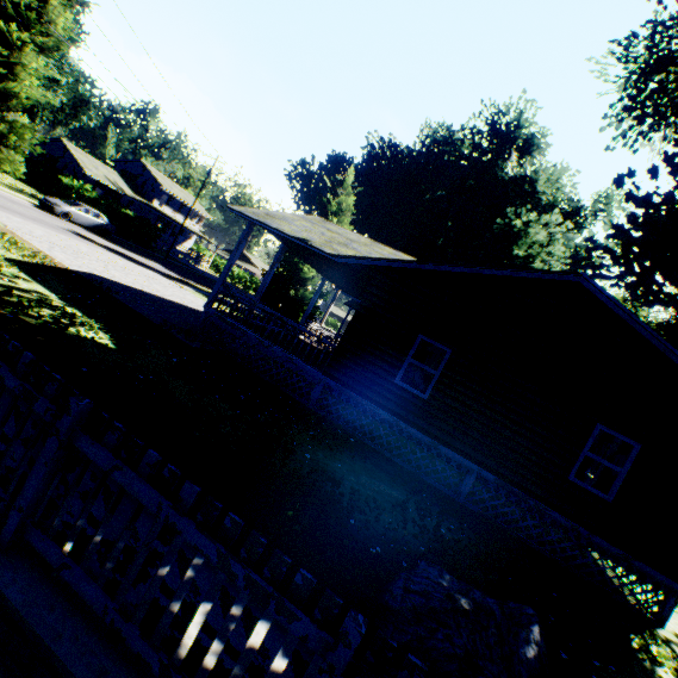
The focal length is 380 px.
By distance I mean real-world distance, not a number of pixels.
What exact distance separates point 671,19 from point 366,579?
1746 centimetres

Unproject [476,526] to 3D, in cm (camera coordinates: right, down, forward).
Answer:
(329, 444, 906)

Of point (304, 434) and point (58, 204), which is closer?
point (304, 434)

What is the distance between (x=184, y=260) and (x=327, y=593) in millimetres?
61888

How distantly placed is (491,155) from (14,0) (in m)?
48.7

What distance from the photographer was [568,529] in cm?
947

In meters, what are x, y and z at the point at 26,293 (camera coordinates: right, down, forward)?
(-7.13, -1.05, 8.96)

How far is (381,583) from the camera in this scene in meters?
5.43

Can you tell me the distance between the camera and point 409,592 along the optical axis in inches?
202

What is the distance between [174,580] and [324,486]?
4.59 m

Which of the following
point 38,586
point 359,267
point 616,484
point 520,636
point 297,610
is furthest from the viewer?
point 359,267

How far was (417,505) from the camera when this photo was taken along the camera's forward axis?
8.32 metres

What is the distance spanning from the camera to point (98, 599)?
8.98 feet

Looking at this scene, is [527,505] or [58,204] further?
[58,204]

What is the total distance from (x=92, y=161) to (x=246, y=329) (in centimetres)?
5063

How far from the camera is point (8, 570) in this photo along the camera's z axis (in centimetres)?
291

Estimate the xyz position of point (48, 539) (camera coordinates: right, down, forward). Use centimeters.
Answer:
(-217, 150, 296)

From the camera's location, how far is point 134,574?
4617 millimetres

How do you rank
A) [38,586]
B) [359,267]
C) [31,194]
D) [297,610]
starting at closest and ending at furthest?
[297,610] → [38,586] → [359,267] → [31,194]

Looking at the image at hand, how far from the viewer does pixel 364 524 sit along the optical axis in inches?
252

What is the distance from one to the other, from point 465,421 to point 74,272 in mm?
13671

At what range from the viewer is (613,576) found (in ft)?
29.8

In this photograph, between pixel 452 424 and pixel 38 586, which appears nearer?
pixel 38 586
